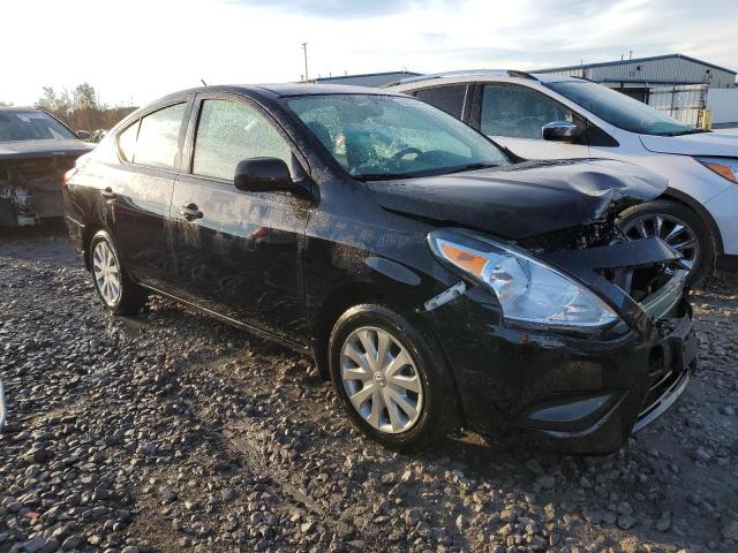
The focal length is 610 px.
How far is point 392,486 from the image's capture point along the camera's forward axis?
2.71m

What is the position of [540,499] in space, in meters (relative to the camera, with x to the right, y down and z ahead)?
(0.72, 0.94, 2.57)

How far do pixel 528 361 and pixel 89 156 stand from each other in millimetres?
4265

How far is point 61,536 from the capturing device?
243cm

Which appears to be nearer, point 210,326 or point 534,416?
point 534,416

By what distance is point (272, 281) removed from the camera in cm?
332

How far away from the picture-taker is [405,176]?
124 inches

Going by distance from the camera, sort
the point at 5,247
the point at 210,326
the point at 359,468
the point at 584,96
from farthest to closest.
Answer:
the point at 5,247, the point at 584,96, the point at 210,326, the point at 359,468

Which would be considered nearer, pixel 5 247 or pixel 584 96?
pixel 584 96

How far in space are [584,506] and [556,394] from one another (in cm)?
52

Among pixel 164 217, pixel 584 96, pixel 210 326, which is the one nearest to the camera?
pixel 164 217

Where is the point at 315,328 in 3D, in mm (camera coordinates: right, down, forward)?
(-277, 271, 3154)

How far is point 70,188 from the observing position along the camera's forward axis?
16.9 feet

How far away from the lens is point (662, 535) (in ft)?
7.67

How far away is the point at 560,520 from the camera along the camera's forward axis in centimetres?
245

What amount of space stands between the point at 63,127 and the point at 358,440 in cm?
879

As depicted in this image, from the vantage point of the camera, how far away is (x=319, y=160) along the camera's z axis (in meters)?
3.14

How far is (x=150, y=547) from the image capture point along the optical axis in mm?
2363

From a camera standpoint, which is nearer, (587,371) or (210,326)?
(587,371)

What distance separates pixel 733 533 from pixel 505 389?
3.27ft

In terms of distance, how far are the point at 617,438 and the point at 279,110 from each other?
2.37 m

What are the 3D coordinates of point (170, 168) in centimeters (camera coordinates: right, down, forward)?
(-134, -73, 411)

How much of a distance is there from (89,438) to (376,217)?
1.87 meters
